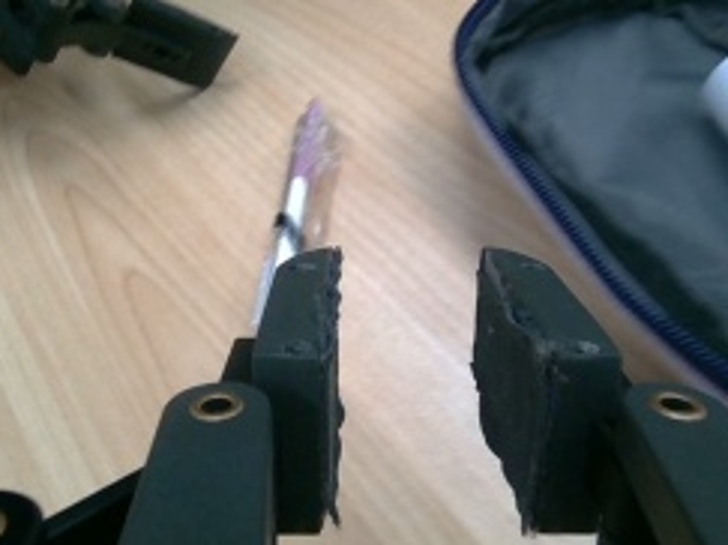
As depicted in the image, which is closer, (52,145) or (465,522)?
(465,522)

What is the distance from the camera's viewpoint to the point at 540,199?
0.509ft

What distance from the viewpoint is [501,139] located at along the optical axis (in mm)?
164

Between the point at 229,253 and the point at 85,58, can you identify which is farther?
the point at 85,58

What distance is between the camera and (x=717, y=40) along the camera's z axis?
20.8 centimetres

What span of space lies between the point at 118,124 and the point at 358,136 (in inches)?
3.63

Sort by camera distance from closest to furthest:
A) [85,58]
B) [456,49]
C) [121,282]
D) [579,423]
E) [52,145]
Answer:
[579,423] < [456,49] < [121,282] < [52,145] < [85,58]

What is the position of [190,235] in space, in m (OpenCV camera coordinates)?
(-0.055, -0.012, 0.205)

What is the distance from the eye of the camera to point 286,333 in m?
0.078

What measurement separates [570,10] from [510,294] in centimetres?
15.8

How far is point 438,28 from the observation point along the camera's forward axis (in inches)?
9.80

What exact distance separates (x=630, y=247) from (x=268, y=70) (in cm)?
15.0

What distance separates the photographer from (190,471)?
0.060m

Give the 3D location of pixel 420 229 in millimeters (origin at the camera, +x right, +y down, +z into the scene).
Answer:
(17, -13, 194)

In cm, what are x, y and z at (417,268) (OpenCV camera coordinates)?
(1.5, -0.1, 18.7)

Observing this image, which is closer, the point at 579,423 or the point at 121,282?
the point at 579,423

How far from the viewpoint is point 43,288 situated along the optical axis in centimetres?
20.0

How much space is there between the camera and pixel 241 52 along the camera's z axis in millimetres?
256

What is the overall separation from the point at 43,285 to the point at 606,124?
178 millimetres

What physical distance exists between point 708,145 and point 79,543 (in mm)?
188

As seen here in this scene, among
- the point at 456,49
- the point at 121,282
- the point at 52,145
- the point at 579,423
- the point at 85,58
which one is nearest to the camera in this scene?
the point at 579,423

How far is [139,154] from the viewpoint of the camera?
229mm

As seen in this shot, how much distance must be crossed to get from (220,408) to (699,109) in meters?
0.183
